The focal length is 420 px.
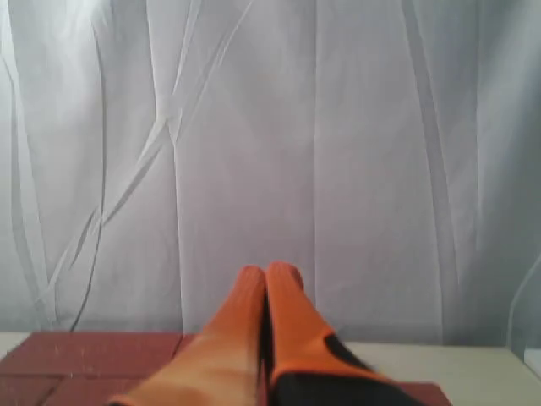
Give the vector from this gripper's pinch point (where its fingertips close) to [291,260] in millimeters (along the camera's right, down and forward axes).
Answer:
(40, 103, 626)

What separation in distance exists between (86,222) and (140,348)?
0.892ft

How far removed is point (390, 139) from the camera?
0.692 m

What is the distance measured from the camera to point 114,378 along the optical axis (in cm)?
53.1

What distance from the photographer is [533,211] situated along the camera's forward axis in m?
0.695

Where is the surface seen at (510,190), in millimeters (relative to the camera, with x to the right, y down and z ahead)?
(397, 9, 691)

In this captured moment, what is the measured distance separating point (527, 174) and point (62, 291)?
2.772 ft

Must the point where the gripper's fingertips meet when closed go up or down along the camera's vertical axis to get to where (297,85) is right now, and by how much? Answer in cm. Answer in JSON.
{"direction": "up", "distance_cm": 19.8}

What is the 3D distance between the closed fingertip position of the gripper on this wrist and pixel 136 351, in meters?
0.550

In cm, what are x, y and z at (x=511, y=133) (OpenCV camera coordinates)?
(38.9, -8.4, 67.5)

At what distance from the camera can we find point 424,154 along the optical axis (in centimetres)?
69.2

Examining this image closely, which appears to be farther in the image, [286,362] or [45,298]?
[45,298]

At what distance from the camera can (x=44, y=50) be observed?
715 mm

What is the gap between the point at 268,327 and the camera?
9.7 cm

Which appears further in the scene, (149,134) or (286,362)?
(149,134)

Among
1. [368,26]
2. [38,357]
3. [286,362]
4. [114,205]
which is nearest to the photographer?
[286,362]

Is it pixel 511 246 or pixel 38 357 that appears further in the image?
pixel 511 246

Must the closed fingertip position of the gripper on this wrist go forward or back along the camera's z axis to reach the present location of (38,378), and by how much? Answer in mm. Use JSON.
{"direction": "forward", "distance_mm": 413}

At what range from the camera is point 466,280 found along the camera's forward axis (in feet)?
2.388

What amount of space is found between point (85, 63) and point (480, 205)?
2.314 feet

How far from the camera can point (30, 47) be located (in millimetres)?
716

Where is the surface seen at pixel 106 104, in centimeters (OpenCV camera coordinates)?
(-28.1, -13.9, 72.1)

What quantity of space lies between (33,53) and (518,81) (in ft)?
2.617

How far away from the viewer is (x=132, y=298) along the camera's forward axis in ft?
2.567

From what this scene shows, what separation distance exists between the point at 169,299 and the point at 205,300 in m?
0.068

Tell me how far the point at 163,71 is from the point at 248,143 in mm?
185

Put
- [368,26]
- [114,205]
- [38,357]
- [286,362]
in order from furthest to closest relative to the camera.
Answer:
[114,205] → [368,26] → [38,357] → [286,362]
